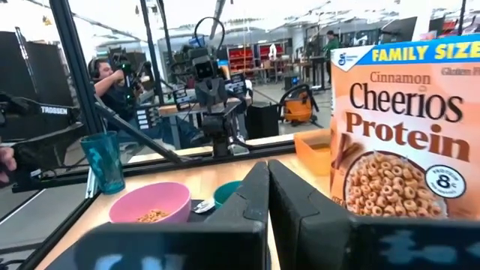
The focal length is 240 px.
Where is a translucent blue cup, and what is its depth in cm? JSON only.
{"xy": [100, 146], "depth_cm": 63.1}
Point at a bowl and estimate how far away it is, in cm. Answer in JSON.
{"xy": [163, 196], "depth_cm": 52.2}
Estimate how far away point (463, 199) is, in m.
0.286
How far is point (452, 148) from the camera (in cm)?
28.4
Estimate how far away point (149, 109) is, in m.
2.144
